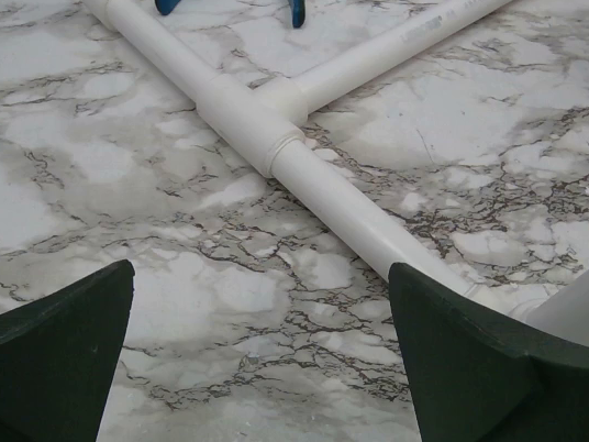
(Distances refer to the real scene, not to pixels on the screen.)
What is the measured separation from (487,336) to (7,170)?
276mm

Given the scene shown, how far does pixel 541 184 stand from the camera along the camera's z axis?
10.54 inches

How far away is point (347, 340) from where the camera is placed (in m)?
0.207

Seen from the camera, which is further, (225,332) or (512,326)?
(225,332)

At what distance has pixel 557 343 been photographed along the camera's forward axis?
82mm

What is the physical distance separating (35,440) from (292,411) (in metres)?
0.119

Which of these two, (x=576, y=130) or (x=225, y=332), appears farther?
(x=576, y=130)

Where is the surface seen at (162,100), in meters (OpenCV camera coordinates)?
(-0.092, -0.083, 0.293)

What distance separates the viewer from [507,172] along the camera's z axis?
27.2 cm

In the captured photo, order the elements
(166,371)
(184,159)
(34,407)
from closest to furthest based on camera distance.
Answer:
(34,407)
(166,371)
(184,159)

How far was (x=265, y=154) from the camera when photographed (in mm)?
235

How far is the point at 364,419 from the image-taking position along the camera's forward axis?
188mm

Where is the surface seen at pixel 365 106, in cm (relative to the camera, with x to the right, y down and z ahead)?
(4.9, -7.9, 29.9)

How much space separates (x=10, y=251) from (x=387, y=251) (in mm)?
197

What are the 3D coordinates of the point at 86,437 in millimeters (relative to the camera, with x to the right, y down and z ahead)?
(-55, 57, 112)

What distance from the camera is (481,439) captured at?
0.275 ft

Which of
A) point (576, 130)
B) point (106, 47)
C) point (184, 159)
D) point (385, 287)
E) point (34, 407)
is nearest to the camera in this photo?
point (34, 407)

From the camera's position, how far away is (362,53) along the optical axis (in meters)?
0.291

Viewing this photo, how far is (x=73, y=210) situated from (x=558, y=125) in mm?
318

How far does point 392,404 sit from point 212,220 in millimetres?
131

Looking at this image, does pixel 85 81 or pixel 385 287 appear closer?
pixel 385 287

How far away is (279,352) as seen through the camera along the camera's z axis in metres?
0.202

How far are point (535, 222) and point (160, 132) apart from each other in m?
0.234
